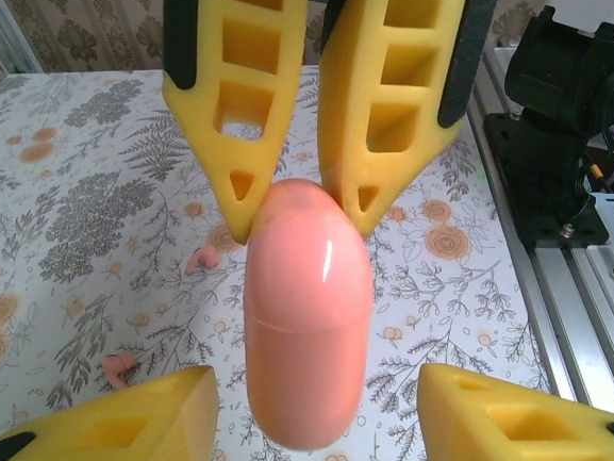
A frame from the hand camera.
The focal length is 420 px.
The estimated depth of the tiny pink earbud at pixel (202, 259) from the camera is 0.369m.
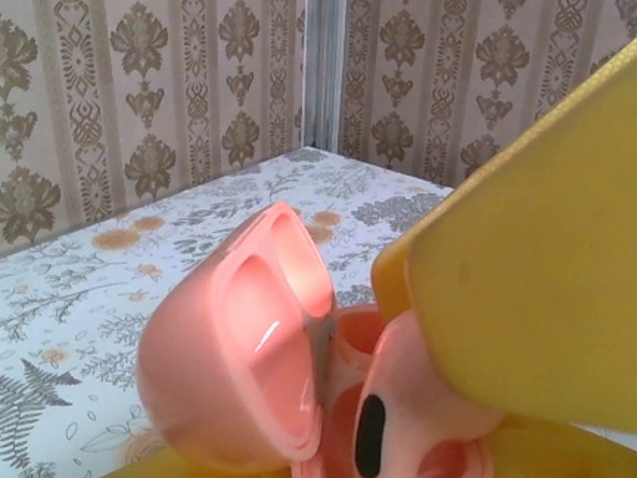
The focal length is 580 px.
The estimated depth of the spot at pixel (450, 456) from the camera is 0.063m.
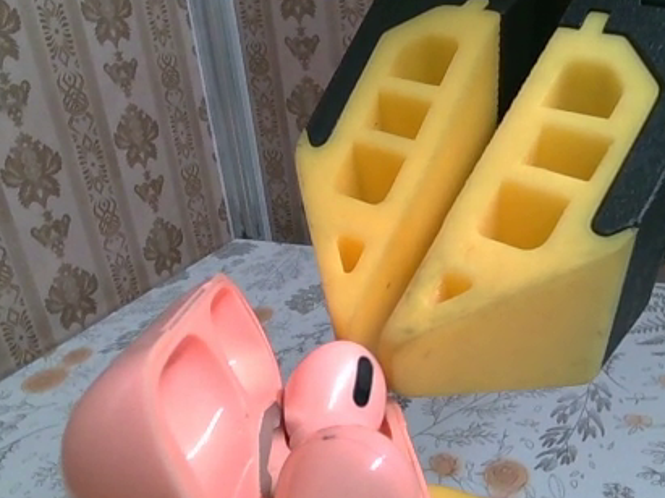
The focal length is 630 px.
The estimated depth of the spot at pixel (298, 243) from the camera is 0.883m.
